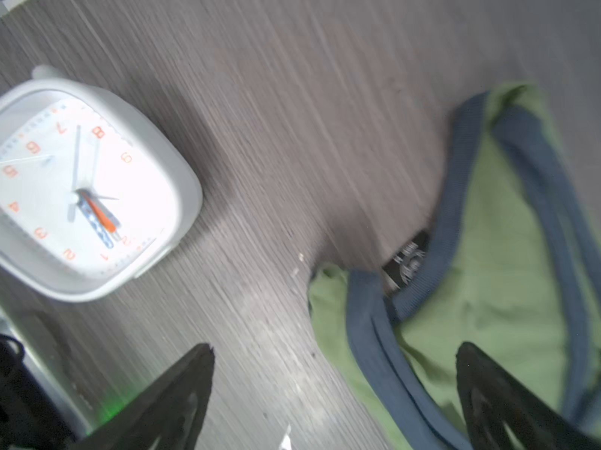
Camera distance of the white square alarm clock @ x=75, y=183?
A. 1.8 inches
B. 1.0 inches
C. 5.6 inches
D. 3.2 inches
C
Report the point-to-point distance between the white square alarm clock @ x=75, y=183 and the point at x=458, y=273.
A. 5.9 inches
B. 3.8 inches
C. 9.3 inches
C
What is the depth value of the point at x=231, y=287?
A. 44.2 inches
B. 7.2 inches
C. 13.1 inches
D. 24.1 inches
B
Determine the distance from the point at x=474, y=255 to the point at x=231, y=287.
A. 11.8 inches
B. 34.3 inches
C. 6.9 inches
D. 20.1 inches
C
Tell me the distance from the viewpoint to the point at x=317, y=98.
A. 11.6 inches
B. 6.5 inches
B
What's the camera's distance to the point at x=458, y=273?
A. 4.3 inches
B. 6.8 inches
B
